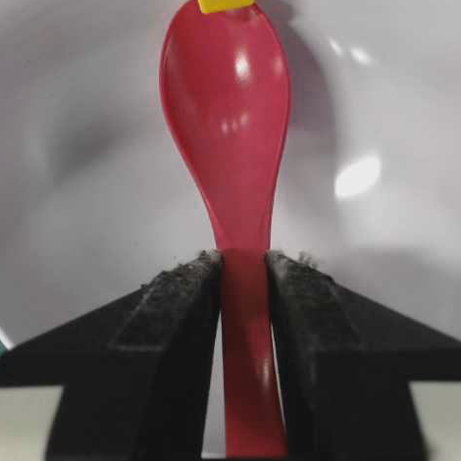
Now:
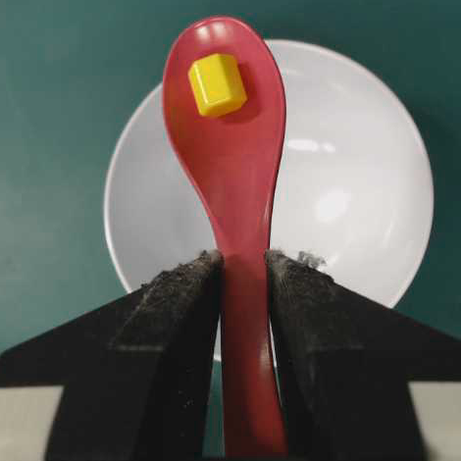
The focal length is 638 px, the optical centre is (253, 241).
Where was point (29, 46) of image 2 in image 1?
out of view
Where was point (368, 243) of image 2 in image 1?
[415, 206]
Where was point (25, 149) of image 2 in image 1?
out of view
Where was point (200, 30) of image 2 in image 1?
out of view
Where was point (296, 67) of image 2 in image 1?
out of view
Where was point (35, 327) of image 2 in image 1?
out of view
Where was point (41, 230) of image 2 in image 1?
out of view
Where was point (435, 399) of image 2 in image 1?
on the gripper
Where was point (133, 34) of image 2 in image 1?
out of view
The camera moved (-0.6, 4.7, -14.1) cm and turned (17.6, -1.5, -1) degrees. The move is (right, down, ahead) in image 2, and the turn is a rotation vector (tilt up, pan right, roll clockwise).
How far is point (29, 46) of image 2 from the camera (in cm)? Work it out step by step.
Match in image 1: out of view, so can't triangulate
Depth by eye ≈ 39.3 cm
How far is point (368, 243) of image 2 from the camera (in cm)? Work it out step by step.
Match in image 1: (415, 206)
Lens distortion: small
Corrected for the turn = (415, 206) rotated by (-17.6, 1.5, 1) degrees = (437, 409)
Disparity in y = 409 - 243 = 166 px
Pixels from centre = 409 - 241 = 168 px
Depth = (focal length × move down - pixels from centre × move ahead) / disparity = (638 × 4.7 - 168 × (-14.1)) / 166 = (2998.6 - (-2368.8)) / 166 = 5367.4 / 166 = 32.3 cm
